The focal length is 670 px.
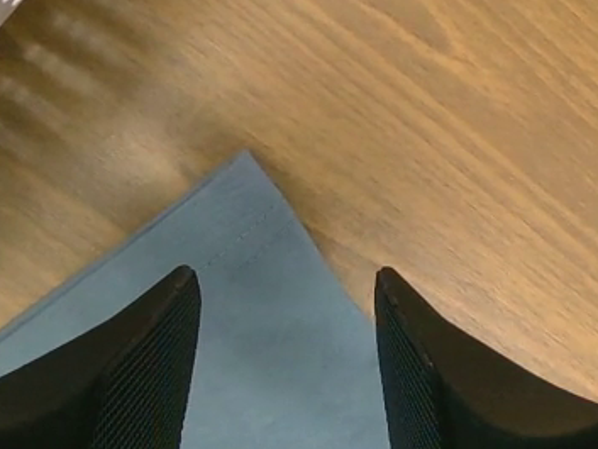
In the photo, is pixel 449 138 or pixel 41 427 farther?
pixel 449 138

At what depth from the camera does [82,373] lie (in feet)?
0.291

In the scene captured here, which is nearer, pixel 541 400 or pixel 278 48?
pixel 541 400

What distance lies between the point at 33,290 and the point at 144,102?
59mm

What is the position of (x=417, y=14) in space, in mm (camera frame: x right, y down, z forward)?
(33, -59, 183)

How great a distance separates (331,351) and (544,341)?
0.065 meters

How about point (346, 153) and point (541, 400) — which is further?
point (346, 153)

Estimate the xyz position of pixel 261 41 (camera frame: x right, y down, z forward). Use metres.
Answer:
(-0.010, -0.050, 0.179)

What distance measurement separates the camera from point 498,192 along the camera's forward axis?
7.54 inches

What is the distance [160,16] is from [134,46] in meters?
0.011

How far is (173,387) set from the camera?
12.6 cm

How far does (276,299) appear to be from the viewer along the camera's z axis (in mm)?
188

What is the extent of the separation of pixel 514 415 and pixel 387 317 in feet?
0.199

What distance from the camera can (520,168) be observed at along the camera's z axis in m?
0.191

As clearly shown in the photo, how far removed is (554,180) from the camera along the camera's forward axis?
0.193 m

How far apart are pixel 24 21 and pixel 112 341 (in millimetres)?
110

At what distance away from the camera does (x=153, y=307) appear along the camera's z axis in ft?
0.390

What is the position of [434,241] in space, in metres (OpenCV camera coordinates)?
(0.039, 0.005, 0.191)

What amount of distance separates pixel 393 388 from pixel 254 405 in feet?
0.256

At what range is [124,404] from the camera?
94 mm

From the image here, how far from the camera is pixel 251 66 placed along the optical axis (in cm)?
18.0
